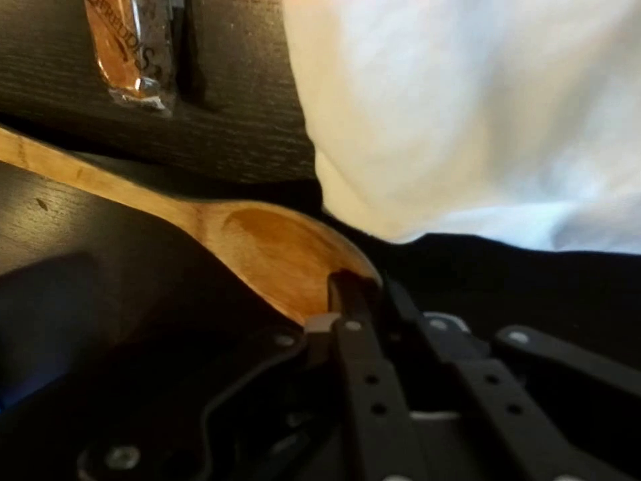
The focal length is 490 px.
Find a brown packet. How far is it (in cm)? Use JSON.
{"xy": [129, 22], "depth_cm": 18.6}
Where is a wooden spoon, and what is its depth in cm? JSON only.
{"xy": [275, 246], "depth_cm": 19.3}
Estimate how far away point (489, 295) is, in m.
0.190
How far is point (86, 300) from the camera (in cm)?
34.2
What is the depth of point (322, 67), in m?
0.149
